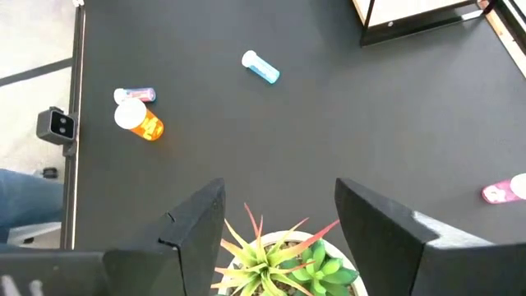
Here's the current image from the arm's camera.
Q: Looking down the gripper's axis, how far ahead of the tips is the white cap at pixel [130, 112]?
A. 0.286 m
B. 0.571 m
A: A
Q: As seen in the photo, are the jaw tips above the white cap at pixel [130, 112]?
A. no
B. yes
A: A
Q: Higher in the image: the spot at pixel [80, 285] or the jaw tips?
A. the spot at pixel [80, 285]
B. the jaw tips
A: B
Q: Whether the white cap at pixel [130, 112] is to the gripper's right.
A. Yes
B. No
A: B
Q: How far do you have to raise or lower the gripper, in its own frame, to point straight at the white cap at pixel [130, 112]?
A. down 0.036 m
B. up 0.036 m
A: A
